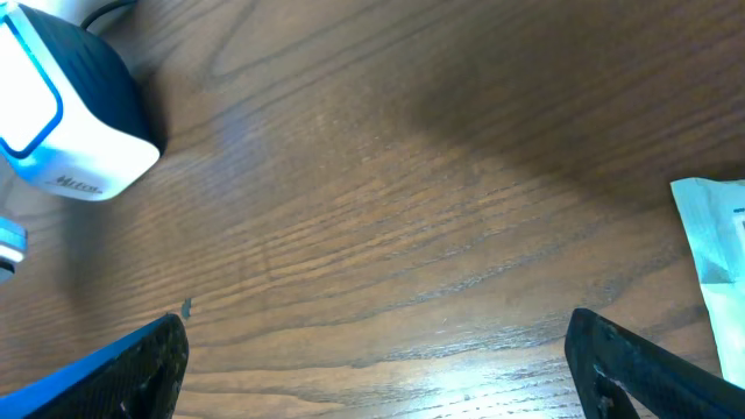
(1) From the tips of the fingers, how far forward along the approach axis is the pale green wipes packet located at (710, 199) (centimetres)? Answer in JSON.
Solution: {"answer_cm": 6.5}
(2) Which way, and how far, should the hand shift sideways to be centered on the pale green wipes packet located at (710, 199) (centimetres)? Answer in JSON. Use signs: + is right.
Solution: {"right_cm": 13.4}
